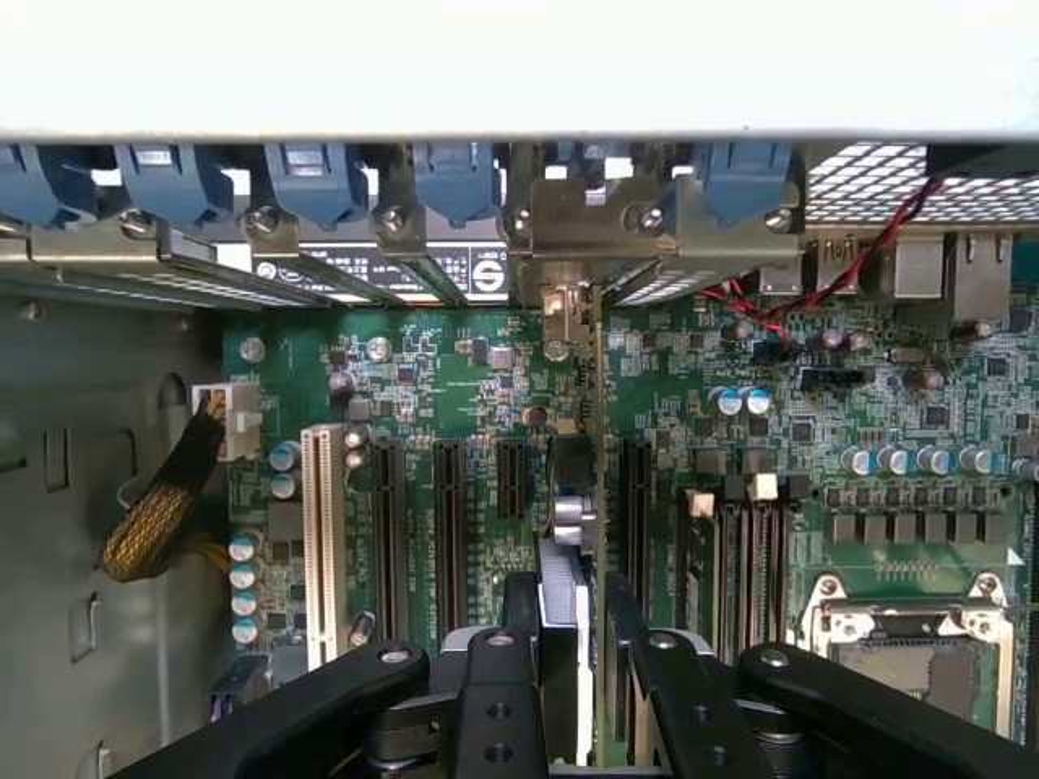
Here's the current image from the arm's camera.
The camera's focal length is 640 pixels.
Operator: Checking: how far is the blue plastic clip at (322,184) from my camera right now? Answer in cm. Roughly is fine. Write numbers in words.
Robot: nine centimetres
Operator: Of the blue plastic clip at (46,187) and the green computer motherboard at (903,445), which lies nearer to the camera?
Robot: the blue plastic clip
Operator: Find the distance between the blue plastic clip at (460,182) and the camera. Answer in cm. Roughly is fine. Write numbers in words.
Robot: nine centimetres
